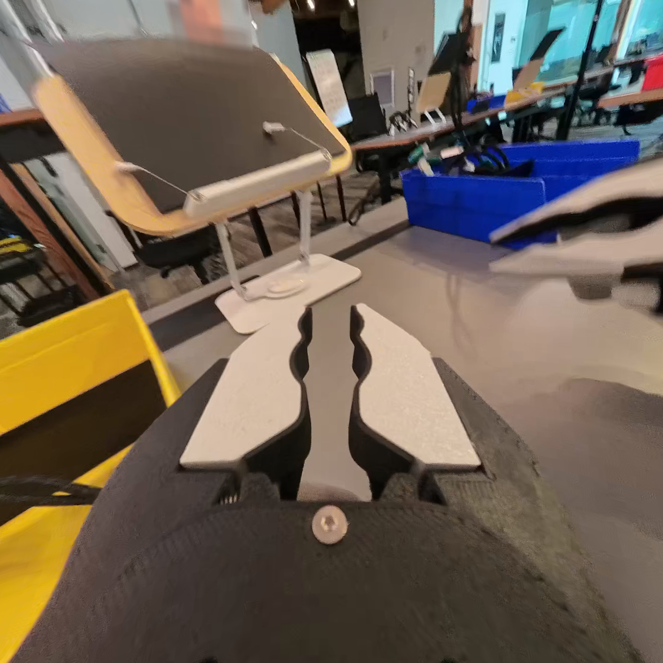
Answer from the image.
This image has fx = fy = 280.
Estimate how far from the lens pixel (109, 412) is.
Options: 244 mm | 152 mm | 391 mm
=> 244 mm
how much behind pixel (654, 60) is pixel (637, 18)
Options: 708 mm | 3282 mm | 7068 mm | 1524 mm
=> 3282 mm
Work out how far pixel (183, 388) is from the camera's viewpoint.
Options: 227 mm | 331 mm
=> 331 mm
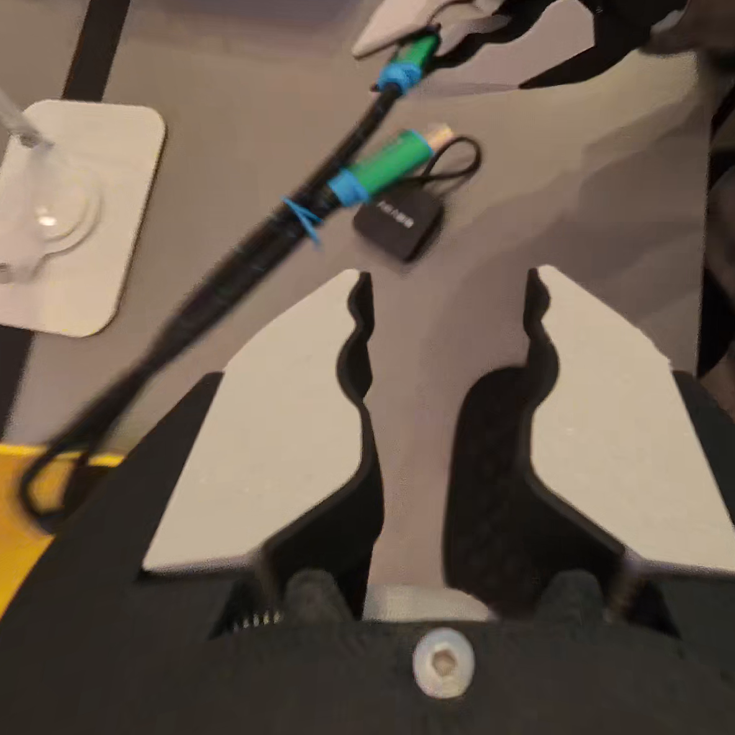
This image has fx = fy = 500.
Estimate how far from the lens pixel (311, 139) is.
Options: 2034 mm | 960 mm | 453 mm
=> 453 mm
how much behind pixel (194, 505) is pixel (327, 99)
Options: 377 mm | 1607 mm | 611 mm | 991 mm
=> 377 mm
Work out how far pixel (357, 189) is from the camera's viewpoint.
Options: 17 mm | 74 mm | 36 mm | 155 mm
=> 155 mm
